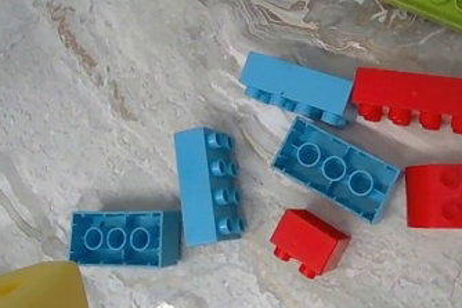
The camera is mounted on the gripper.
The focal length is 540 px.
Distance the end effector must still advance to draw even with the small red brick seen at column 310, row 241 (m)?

0.141m.

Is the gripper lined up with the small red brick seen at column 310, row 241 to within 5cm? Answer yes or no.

No.

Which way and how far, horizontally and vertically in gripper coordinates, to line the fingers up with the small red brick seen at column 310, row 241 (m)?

Right: 0.005m, down: 0.118m.

